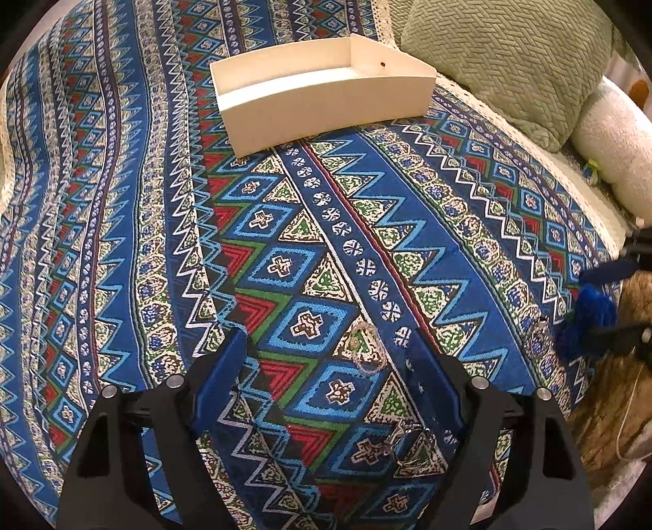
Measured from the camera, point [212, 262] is 5.6 inches away.
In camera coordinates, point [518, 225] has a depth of 5.9 inches.
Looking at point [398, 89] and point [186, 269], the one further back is point [398, 89].
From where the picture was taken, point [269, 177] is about 6.9 inches away.
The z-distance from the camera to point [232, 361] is 3.8 inches.
